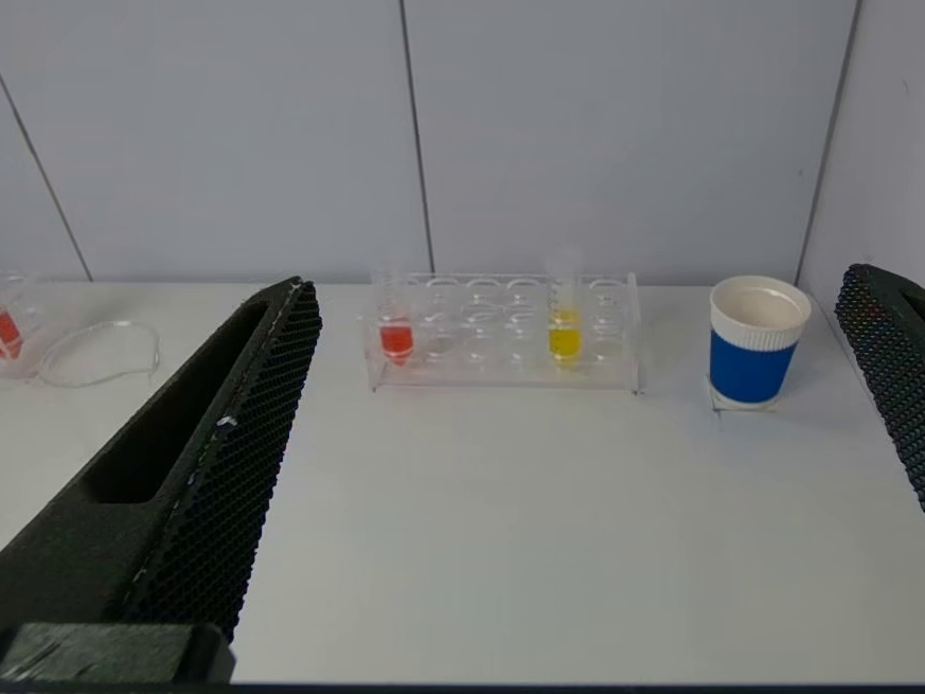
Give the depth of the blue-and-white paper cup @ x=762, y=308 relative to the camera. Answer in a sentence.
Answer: The blue-and-white paper cup @ x=762, y=308 is at a depth of 56.0 centimetres.
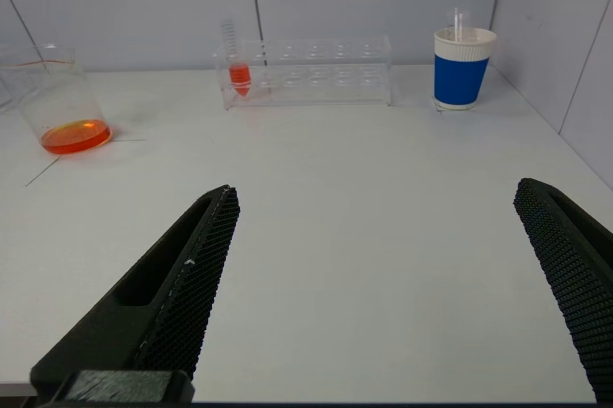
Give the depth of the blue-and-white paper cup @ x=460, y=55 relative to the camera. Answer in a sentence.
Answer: The blue-and-white paper cup @ x=460, y=55 is at a depth of 45.1 centimetres.
